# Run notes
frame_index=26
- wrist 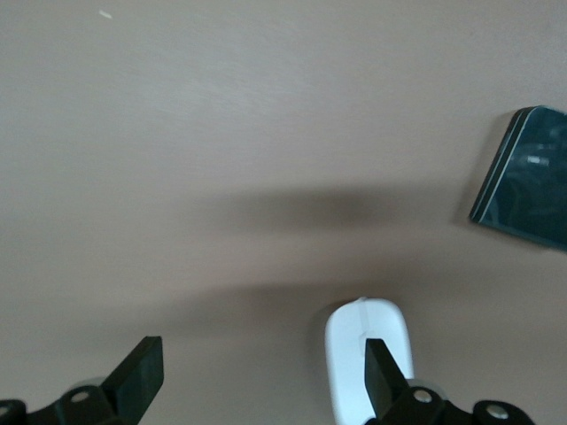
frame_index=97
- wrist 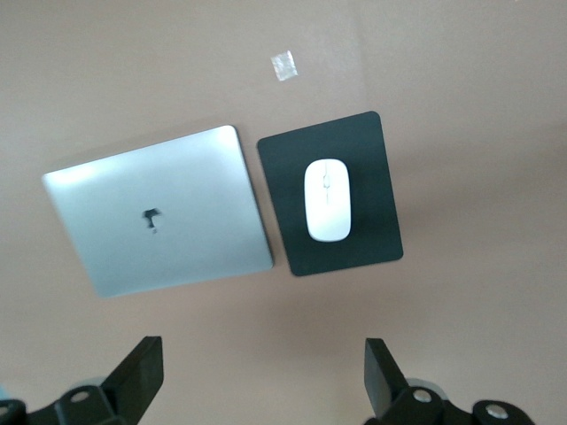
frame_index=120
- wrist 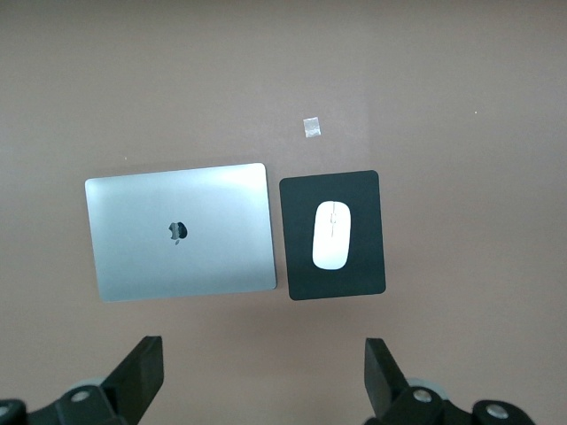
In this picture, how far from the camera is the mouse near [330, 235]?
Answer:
55.2 centimetres
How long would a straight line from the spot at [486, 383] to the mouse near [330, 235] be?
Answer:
37.7 centimetres
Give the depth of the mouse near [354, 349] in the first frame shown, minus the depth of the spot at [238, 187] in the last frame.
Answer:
-30.8 centimetres
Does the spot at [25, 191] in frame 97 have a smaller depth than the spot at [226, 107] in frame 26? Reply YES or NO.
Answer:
NO
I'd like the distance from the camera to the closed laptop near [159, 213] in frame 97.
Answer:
49.5 centimetres
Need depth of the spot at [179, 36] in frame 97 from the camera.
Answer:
42.8 centimetres
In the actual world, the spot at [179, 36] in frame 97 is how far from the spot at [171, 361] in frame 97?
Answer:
51.1 centimetres
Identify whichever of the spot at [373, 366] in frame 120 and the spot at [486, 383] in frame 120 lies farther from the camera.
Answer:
the spot at [486, 383] in frame 120
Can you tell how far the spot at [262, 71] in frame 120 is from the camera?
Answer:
55.3 centimetres
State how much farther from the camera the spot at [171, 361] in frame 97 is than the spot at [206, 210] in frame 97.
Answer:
10.9 centimetres
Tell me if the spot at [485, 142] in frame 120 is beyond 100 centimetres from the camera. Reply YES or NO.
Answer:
NO
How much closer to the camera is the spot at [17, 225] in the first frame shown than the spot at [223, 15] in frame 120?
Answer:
30.0 centimetres
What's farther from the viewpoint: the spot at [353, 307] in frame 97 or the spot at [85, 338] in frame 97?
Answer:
the spot at [85, 338] in frame 97
